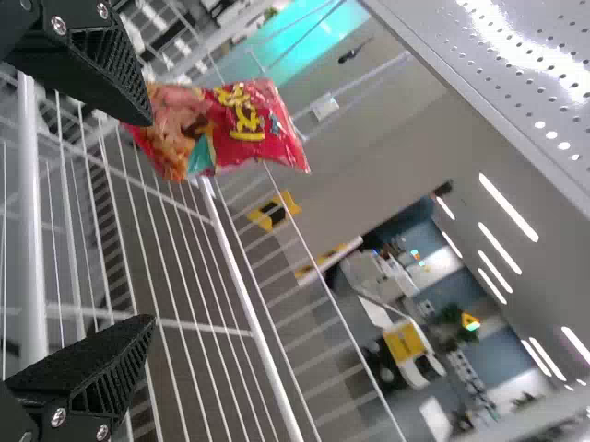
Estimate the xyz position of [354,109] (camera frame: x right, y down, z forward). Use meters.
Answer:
(0.261, -0.520, 1.714)

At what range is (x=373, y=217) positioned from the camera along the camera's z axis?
2191 mm

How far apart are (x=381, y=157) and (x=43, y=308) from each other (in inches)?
64.46

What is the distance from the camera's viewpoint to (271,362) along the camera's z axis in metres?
0.400

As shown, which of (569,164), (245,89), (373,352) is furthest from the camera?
(373,352)

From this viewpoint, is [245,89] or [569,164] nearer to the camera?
[569,164]

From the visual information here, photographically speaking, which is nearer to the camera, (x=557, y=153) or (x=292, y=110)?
(x=557, y=153)

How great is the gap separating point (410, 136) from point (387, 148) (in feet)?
0.396

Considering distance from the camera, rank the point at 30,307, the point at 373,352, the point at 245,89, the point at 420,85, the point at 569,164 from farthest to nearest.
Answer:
the point at 373,352 → the point at 420,85 → the point at 245,89 → the point at 569,164 → the point at 30,307

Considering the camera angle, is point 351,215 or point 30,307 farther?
point 351,215

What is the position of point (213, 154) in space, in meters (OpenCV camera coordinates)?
(-0.106, -0.080, 0.450)

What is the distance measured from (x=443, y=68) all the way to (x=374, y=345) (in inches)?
178.78

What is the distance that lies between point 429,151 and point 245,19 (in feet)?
4.674

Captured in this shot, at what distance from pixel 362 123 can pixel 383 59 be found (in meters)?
0.356

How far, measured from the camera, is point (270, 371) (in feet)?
1.292

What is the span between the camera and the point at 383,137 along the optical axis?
5.258ft

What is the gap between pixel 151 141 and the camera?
404 mm

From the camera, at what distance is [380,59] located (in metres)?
1.745

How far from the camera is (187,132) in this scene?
430 mm

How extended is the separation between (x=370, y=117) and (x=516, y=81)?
131.1 cm

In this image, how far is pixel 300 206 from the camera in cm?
177.7

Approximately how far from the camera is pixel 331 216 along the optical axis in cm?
197.8

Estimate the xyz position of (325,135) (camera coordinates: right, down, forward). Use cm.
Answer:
(12.8, -39.8, 174.0)
